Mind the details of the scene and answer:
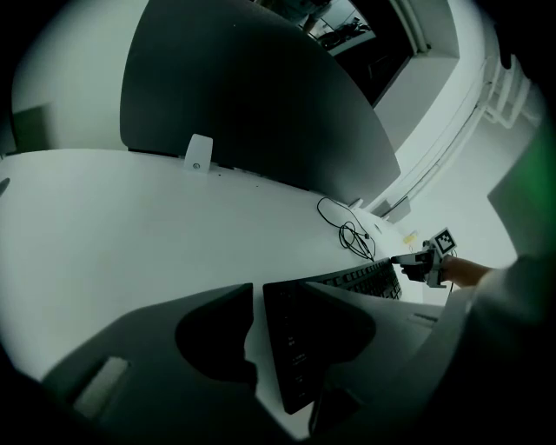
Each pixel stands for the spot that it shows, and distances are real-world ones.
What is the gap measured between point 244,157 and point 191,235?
0.164 meters

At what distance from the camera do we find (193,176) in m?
0.182

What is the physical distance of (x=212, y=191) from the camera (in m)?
0.184

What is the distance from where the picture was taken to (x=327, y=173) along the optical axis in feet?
1.039

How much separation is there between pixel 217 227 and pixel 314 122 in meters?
0.236

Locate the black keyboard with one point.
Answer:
[288, 348]

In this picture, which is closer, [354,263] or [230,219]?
[230,219]

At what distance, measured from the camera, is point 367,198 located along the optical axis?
1.617ft

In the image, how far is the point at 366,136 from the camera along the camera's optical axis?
9.43 inches

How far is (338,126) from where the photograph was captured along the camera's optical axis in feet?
0.692

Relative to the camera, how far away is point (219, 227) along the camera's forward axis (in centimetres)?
15.5

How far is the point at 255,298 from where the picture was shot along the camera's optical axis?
123mm

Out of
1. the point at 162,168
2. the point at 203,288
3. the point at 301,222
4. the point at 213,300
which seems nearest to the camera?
the point at 213,300

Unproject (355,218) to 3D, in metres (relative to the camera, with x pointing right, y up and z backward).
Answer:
(0.303, 0.009, -0.460)

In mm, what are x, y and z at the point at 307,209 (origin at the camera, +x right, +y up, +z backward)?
(69, 28, -297)

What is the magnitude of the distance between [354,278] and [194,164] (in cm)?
29.3

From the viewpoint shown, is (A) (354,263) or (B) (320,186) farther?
(B) (320,186)

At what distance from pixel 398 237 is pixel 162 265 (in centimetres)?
136.3
